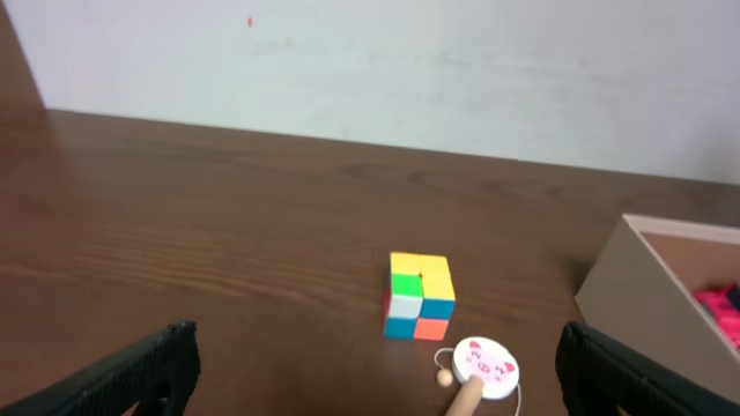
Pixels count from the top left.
[request] Which way and how far, on each of its three axes, should the hand travel to reach the wooden stick, in centimeters?
[reply] 6.6 centimetres right, 16.2 centimetres down and 11.0 centimetres forward, relative to the hand.
[request] How far do I shift left or right to line up with the multicoloured cube, in centimeters?
[reply] Something like 3.6 centimetres right.
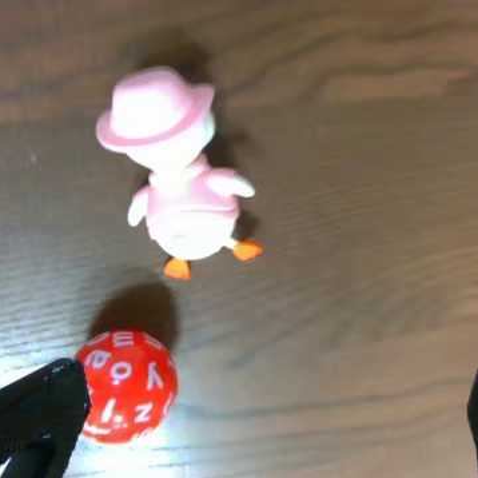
[request] Which way and how far, on each of its three axes, should the hand travel to reach the pink round hat, in centimeters?
[reply] 5.6 centimetres left, 4.1 centimetres up and 14.8 centimetres forward, relative to the hand.
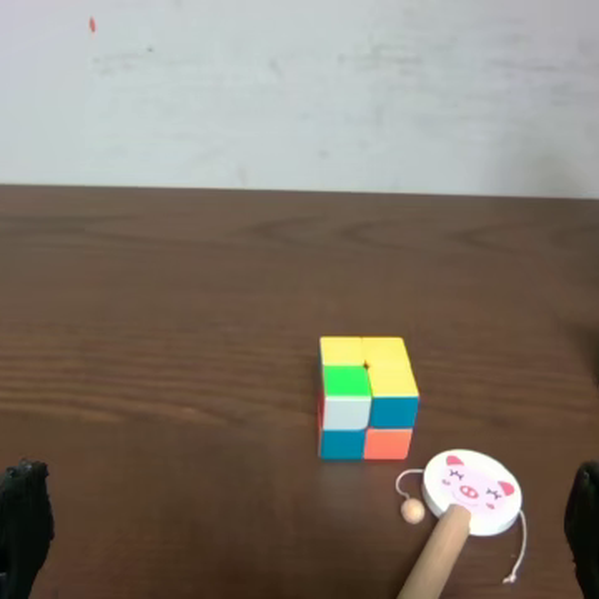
[request] Which way and how far, on each of its three axes, should the hand travel to reach the wooden stick at <436, 559>, in centimeters?
[reply] 6.1 centimetres right, 14.2 centimetres down and 9.7 centimetres forward, relative to the hand.
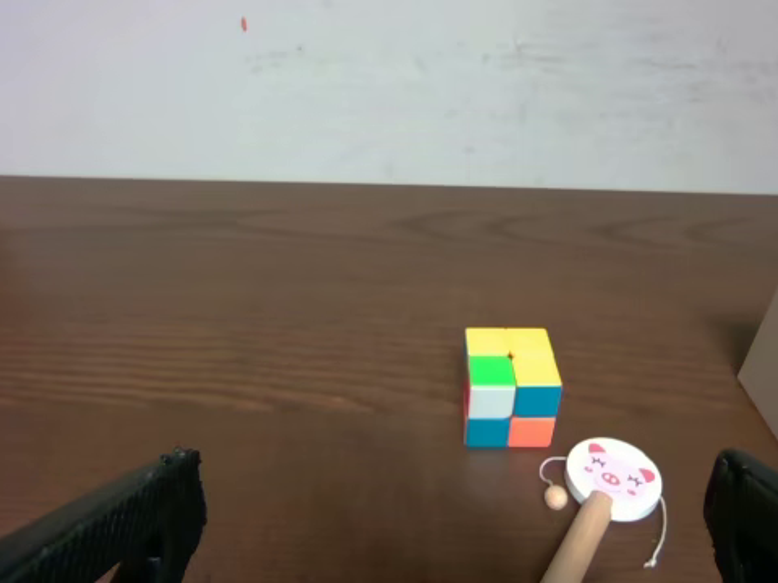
[request] Which way and how far, on each of its three axes, should the hand travel to reach the wooden stick, in centimeters?
[reply] 6.1 centimetres right, 14.2 centimetres down and 9.7 centimetres forward, relative to the hand.
